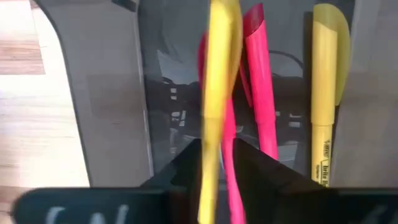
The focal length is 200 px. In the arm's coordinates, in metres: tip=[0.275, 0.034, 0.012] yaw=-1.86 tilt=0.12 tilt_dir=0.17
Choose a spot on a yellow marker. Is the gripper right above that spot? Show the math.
Yellow marker: pixel (217, 74)
Spot straight below the gripper: (219, 149)
Error right in the picture ~ -0.002 m
Error up in the picture ~ 0.040 m
Picture right, in the arm's axes = (cos(yaw), sin(yaw)) = (cos(-1.86), sin(-1.86)) = (-0.285, -0.958)
Picture up, in the arm's axes = (-sin(yaw), cos(yaw)) = (0.958, -0.285)
Move = error right * picture right + error up * picture up = -0.002 * (-0.285, -0.958) + 0.040 * (0.958, -0.285) = (0.039, -0.009) m
New position = tip + move = (0.275, 0.034) + (0.039, -0.009) = (0.314, 0.025) m
Length of the move = sqrt(0.039**2 + (-0.009)**2) = 0.040 m
Lined up (within 0.02 m)? 0.040 >= 0.02, so no
